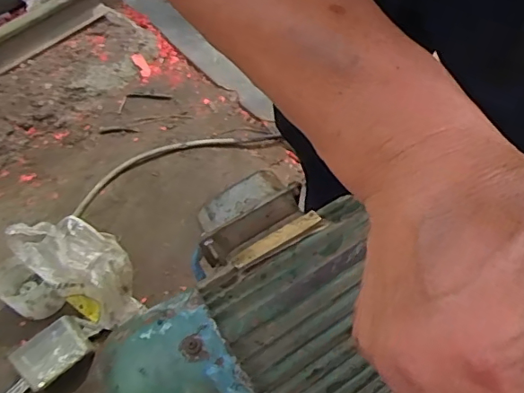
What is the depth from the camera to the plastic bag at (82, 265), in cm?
104.3
